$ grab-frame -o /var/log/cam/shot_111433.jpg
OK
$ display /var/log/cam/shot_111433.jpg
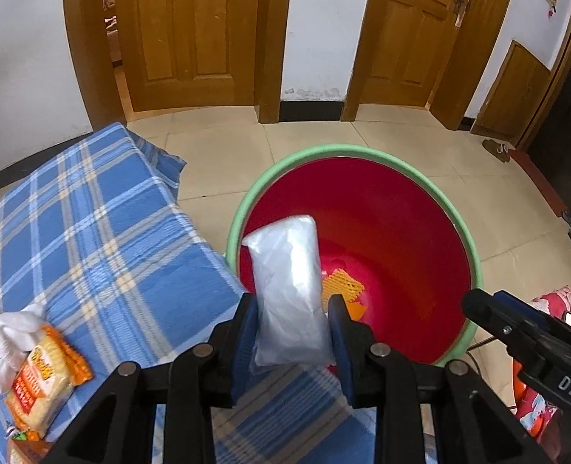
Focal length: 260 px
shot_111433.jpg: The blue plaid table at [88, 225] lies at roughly 7 inches from the camera.
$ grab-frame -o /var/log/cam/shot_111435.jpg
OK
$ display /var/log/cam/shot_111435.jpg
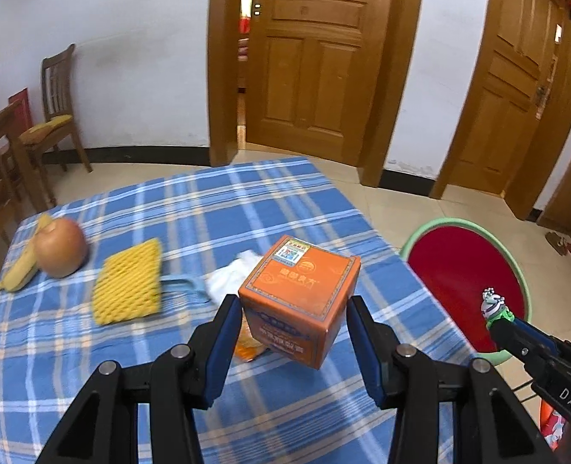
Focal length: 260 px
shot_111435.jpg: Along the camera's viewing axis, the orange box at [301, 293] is 4 inches out.
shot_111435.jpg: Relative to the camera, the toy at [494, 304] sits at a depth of 6 inches.
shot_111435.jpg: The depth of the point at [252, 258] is 9 inches.
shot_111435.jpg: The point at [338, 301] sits 4 inches from the camera.
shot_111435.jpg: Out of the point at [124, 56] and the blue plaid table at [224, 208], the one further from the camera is the point at [124, 56].
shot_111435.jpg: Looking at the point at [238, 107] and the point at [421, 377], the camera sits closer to the point at [421, 377].
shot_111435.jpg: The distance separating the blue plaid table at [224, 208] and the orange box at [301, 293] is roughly 10 inches.
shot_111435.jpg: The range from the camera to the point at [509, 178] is 58 inches.
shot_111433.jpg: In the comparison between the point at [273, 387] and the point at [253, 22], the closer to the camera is the point at [273, 387].
